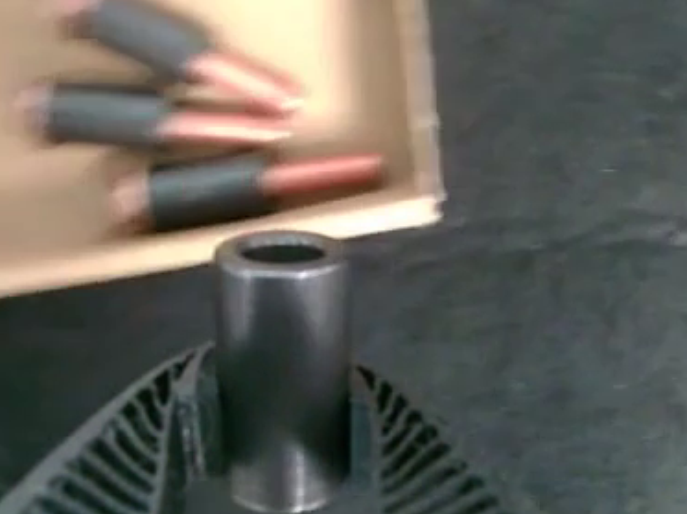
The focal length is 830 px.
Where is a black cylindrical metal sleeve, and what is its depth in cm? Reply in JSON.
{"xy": [280, 350], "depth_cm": 11.6}
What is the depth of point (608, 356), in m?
0.23
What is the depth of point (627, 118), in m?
0.22
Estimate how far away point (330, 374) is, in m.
0.12
